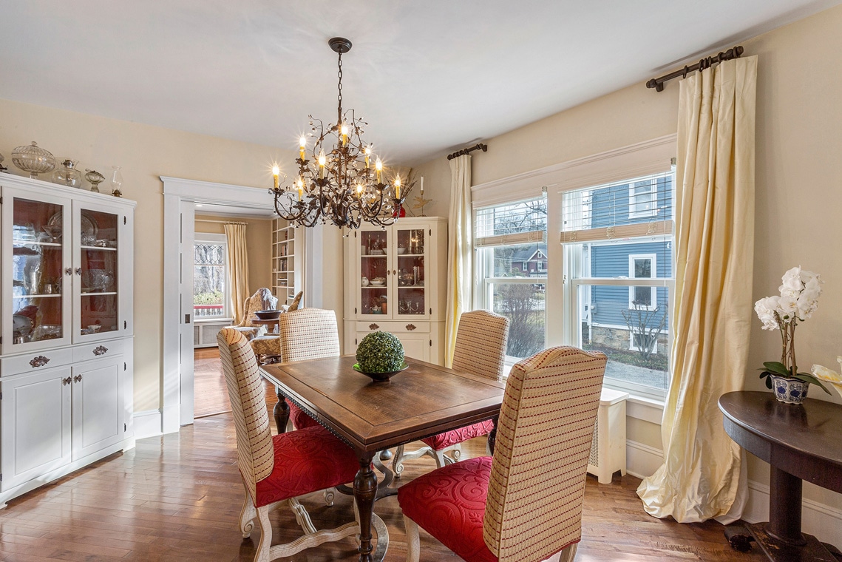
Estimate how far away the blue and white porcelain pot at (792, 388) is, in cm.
177.9
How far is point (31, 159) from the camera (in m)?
2.730
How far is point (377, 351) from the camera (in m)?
2.066
